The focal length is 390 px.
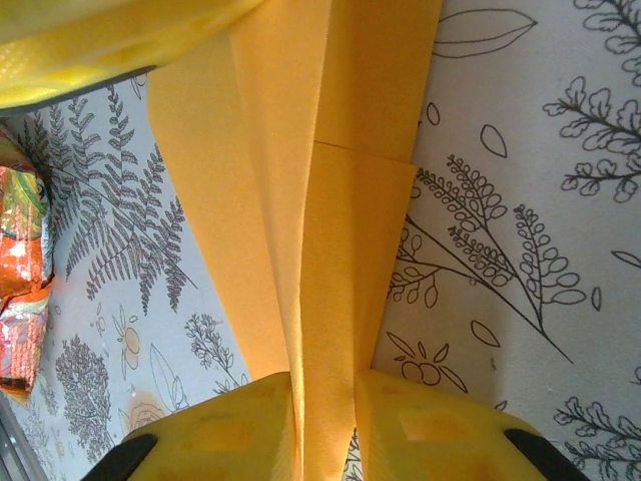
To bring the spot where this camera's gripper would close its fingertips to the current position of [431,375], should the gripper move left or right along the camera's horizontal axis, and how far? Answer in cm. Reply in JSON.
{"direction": "right", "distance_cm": 2.2}

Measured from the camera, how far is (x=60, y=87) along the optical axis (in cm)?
6.8

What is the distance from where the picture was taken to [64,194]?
17.7 centimetres

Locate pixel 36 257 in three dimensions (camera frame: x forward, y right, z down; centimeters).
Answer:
(17.0, -12.6, 0.7)

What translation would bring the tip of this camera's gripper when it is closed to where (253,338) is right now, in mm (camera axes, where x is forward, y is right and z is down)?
(20, -21, -7)

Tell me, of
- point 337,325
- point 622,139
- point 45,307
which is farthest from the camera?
point 45,307

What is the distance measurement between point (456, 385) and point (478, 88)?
0.194ft

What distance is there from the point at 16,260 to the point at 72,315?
36 mm

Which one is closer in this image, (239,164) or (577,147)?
(577,147)

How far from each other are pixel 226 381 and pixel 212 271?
0.116 ft

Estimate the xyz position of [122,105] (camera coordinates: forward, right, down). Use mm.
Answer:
(142, -74, -49)

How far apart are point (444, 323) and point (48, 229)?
17.5 cm

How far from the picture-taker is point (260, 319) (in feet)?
0.363

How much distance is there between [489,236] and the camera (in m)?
0.074

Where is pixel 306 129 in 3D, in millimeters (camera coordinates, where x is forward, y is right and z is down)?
(80, -3, -23)

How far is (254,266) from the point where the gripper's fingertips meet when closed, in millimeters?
38

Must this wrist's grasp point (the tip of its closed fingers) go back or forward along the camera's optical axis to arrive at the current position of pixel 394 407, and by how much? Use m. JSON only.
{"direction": "back", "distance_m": 0.022}

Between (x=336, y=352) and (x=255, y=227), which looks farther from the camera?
(x=255, y=227)

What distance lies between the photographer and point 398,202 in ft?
0.266

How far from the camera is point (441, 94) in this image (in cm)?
7.7

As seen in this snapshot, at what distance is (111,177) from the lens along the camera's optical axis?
0.498ft

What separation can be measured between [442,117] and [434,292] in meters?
0.035

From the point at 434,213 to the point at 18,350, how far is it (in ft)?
0.685

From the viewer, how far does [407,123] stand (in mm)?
78

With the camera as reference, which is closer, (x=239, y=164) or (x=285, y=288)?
(x=285, y=288)

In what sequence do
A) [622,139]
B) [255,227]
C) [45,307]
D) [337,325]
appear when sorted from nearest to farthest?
1. [622,139]
2. [337,325]
3. [255,227]
4. [45,307]

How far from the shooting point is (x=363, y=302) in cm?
8.4
